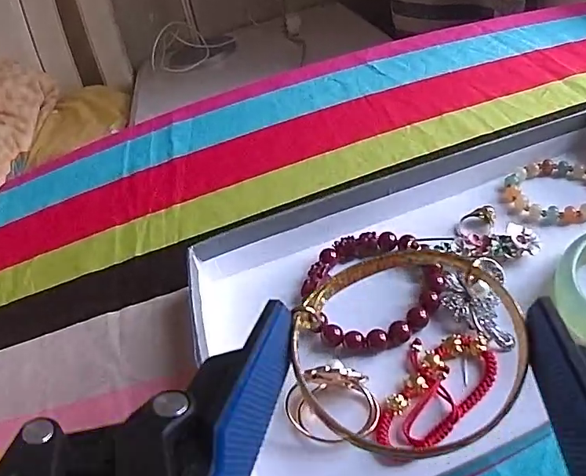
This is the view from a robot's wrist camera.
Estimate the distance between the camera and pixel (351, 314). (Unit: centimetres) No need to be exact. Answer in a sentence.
From the look of it, pixel (351, 314) is 26 cm from the camera.
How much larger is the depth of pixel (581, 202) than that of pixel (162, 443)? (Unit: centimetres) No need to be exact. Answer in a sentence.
Relative to pixel (162, 443), pixel (581, 202) is further back by 19 cm.
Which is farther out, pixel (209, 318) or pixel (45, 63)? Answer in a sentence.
Comparing pixel (209, 318) with pixel (45, 63), the object at greater depth is pixel (45, 63).
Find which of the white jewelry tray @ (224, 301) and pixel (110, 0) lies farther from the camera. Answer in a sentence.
Of the white jewelry tray @ (224, 301) and pixel (110, 0), the more distant from the viewpoint is pixel (110, 0).
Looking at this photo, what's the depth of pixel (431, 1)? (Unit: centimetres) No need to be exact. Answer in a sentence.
The photo places pixel (431, 1) at a depth of 80 cm.
